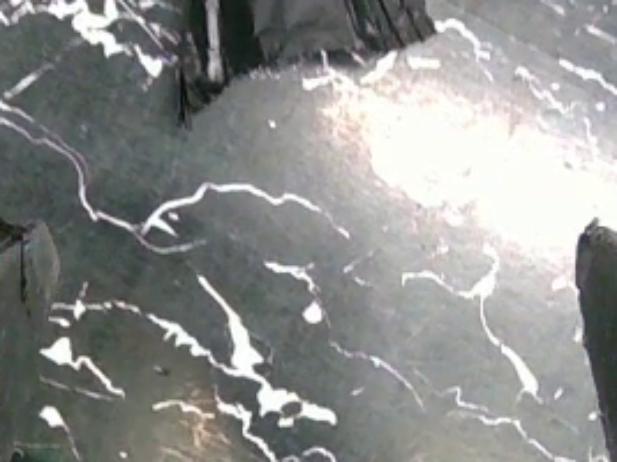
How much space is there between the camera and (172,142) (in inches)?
11.68

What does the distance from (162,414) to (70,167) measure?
8.6 centimetres

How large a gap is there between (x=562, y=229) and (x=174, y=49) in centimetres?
14.4

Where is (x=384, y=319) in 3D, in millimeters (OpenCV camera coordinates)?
(25, 29, 304)

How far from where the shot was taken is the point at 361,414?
306 mm

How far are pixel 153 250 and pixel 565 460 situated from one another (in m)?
0.15

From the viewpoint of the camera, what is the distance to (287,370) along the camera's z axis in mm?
304

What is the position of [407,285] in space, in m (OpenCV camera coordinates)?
(0.033, 0.017, 0.304)

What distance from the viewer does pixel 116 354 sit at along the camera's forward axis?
0.30 meters

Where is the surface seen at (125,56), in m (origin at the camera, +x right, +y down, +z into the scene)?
(-0.060, -0.058, 0.294)

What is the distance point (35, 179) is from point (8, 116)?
22 millimetres

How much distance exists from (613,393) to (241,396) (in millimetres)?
183

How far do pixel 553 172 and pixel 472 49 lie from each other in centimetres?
5.0

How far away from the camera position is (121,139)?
0.970ft

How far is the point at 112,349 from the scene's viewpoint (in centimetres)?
30.0

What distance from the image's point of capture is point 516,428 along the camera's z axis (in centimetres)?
30.9

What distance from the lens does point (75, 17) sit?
292mm

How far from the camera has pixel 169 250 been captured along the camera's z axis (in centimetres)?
29.9
